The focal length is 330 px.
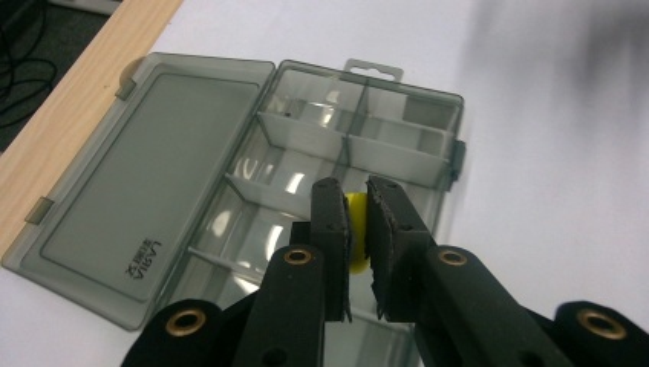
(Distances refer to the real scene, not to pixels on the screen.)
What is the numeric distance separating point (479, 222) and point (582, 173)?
0.273 ft

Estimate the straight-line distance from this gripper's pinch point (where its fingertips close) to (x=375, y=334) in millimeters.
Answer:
122

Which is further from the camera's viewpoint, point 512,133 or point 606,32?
point 606,32

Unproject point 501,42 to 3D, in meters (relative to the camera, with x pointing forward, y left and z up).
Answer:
(0.283, -0.152, 0.122)

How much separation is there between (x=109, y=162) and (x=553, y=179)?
1.098 feet

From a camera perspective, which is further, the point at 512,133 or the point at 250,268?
the point at 512,133

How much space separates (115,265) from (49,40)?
1699 mm

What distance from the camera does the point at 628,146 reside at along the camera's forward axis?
0.236 metres

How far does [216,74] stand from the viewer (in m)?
0.281

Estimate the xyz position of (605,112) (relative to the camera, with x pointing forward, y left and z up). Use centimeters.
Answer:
(24.8, -21.1, 5.4)

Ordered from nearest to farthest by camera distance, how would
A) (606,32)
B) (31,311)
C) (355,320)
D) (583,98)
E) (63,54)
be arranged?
1. (355,320)
2. (31,311)
3. (583,98)
4. (606,32)
5. (63,54)

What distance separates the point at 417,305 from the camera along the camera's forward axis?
7.6 cm

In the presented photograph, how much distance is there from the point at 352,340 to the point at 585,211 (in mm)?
176

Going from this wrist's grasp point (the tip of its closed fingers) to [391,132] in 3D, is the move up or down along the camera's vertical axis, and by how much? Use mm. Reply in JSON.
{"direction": "up", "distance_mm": 47}

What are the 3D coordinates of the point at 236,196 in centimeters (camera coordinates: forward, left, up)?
(24.1, 6.4, -0.9)

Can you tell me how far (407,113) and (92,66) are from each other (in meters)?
0.330

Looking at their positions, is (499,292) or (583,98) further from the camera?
(583,98)

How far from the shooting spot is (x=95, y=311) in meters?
0.203

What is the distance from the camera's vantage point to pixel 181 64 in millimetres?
292

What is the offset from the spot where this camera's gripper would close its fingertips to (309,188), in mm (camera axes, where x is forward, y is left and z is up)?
(130, 20, 4)

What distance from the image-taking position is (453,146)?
0.679 ft

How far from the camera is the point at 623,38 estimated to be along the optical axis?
0.273 m

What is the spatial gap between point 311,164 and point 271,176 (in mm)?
31

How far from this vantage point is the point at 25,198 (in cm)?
28.4

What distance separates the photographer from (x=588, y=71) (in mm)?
264

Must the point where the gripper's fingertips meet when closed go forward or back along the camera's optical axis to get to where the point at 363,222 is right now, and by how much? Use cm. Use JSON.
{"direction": "back", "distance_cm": 1.9}

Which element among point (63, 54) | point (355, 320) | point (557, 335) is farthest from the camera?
point (63, 54)
